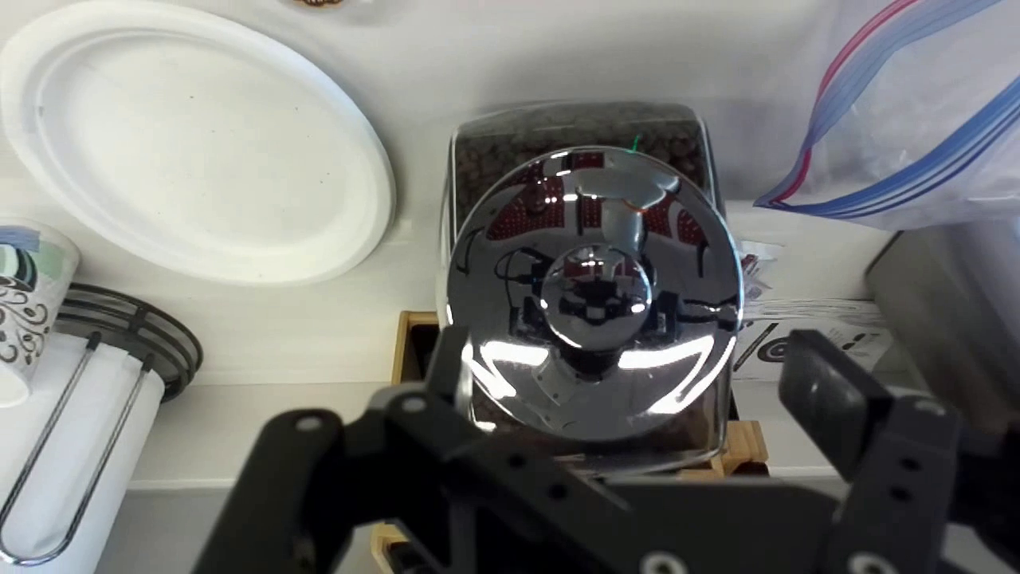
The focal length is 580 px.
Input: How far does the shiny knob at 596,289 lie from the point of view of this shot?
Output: about 238 millimetres
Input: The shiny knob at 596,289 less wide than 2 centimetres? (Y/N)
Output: N
